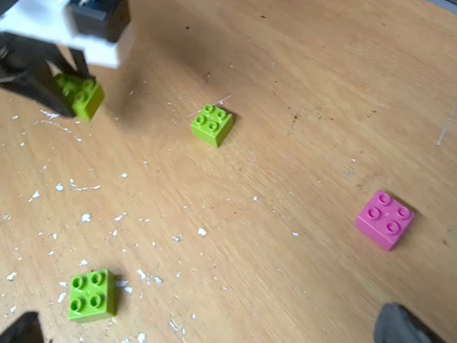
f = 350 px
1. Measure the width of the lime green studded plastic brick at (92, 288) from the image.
1.4 in
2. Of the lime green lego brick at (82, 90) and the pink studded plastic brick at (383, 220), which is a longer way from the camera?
the lime green lego brick
